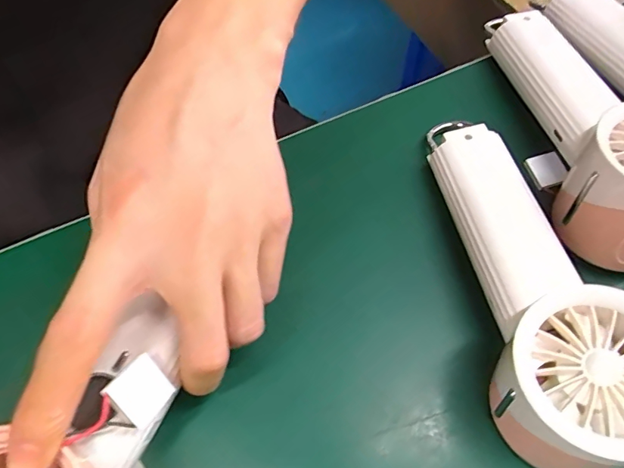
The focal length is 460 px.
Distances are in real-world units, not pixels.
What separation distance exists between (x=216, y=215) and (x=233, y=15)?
3.66 inches

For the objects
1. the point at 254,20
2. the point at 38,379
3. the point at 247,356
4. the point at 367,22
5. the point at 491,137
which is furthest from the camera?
the point at 367,22

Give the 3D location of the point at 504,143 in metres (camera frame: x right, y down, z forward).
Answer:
(0.105, -0.049, 0.246)

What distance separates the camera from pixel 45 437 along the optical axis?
0.152 meters

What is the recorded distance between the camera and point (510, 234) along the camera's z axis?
200mm

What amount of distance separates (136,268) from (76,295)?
20mm

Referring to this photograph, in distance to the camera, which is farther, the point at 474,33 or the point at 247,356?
the point at 474,33

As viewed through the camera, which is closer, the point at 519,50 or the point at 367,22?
the point at 519,50

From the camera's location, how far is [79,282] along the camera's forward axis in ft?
0.519

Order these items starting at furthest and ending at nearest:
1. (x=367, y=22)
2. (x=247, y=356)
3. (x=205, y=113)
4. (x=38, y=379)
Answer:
(x=367, y=22) > (x=247, y=356) > (x=205, y=113) > (x=38, y=379)

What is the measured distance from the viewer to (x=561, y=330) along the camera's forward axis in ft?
0.567

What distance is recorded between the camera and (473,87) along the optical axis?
298 mm

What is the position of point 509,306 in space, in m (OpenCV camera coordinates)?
(0.086, 0.032, 0.197)

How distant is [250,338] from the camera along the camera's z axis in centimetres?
18.9

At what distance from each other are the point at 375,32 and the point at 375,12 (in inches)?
1.74

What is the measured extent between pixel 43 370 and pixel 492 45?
0.297m

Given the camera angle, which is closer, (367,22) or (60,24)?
(60,24)

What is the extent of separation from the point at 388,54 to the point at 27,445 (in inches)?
42.83

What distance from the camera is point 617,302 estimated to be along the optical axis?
0.560ft

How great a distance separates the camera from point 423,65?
39.31 inches

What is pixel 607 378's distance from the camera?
6.27 inches

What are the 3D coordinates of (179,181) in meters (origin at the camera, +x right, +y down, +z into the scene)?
(-0.048, -0.019, 0.173)

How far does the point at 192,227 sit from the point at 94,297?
3.9 centimetres
